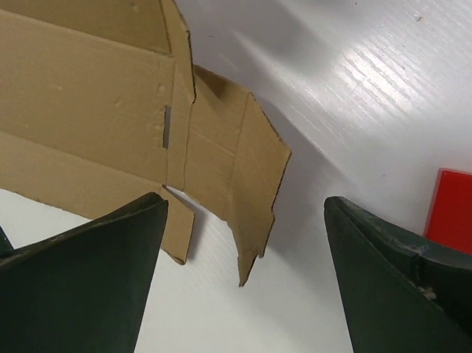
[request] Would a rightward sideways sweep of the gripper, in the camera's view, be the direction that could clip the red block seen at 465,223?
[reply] yes
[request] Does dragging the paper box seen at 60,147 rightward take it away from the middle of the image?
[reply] no
